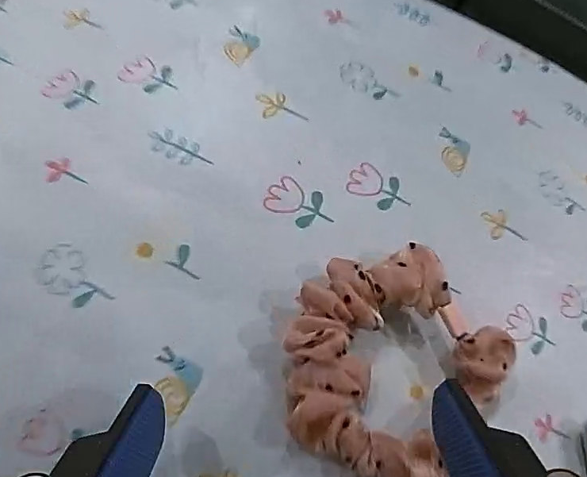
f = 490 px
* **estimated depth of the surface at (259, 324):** 149 mm
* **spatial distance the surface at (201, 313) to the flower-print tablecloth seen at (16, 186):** 80 mm
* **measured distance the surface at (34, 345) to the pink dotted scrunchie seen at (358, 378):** 98 mm
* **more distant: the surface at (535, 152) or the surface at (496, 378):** the surface at (535, 152)
